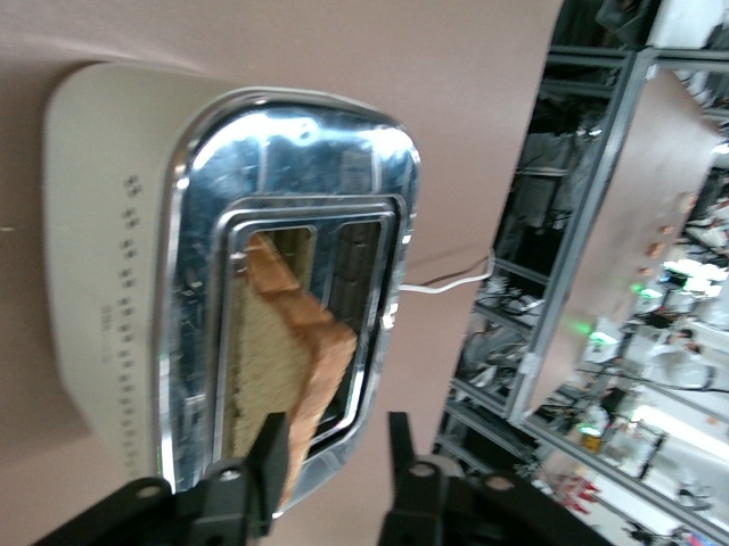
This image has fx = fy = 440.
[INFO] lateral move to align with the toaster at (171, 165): 0.06 m left
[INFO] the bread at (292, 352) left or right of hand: left
